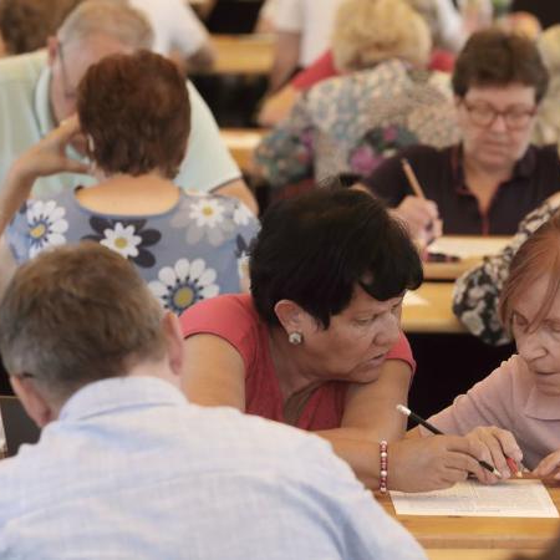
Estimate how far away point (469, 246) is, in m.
7.33
